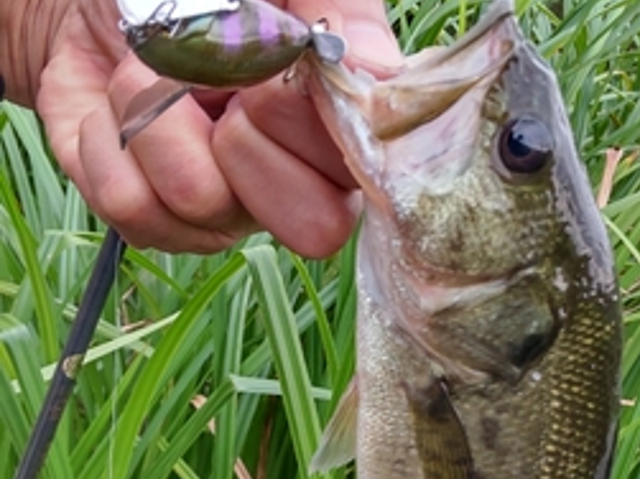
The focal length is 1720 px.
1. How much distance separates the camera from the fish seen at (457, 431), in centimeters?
55.4 cm
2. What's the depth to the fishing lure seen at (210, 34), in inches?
17.4 in
